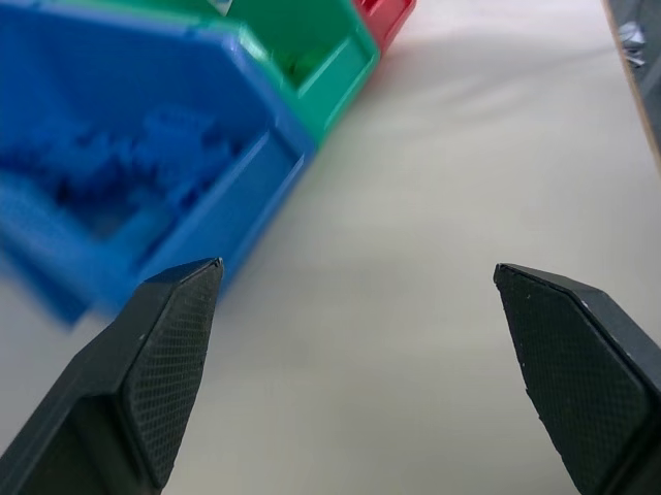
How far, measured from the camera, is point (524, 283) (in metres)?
0.089

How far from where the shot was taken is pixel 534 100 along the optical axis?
0.295 m

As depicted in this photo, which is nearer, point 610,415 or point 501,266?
point 610,415

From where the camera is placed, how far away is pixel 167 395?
68 mm

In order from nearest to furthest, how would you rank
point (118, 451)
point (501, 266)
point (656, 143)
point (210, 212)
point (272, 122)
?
point (118, 451) → point (501, 266) → point (210, 212) → point (272, 122) → point (656, 143)

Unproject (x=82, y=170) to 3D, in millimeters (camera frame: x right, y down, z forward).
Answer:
(-132, -42, 215)

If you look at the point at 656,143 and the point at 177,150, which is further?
the point at 656,143

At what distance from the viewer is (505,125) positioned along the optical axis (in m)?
0.273

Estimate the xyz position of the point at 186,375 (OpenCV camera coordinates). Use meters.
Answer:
(-0.027, 0.024, 0.076)

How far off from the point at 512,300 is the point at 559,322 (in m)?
0.020

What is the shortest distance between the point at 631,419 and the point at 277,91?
17.2cm

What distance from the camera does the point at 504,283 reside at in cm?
10.0

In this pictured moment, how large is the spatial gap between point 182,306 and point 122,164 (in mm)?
173

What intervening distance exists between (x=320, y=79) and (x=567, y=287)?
186mm

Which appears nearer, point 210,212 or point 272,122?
point 210,212

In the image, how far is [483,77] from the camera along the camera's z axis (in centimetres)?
31.7

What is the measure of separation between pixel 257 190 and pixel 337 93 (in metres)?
0.094

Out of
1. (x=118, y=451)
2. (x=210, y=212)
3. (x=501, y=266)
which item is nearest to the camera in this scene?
(x=118, y=451)

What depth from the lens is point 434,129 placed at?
27.0 centimetres

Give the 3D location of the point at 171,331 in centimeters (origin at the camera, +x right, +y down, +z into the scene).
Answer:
(-2.7, 1.4, 7.0)

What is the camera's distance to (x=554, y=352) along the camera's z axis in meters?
0.076

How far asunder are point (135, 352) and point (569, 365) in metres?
0.073

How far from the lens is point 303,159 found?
0.632 feet
